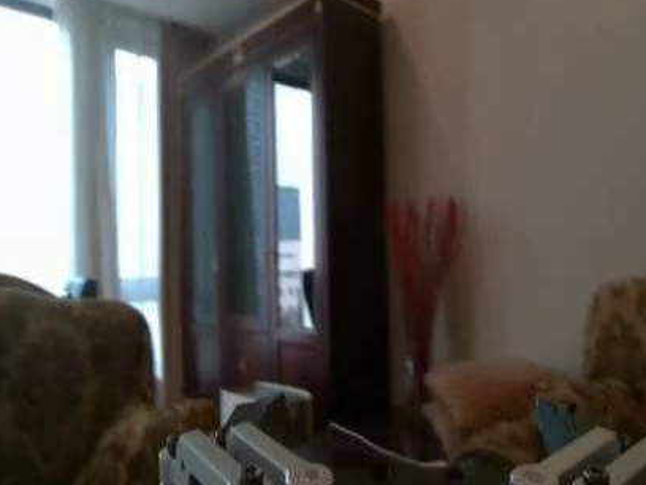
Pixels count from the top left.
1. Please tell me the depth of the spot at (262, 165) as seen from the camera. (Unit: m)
2.92
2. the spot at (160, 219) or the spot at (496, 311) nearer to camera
spot at (496, 311)
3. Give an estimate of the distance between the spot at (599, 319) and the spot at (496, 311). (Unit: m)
0.64
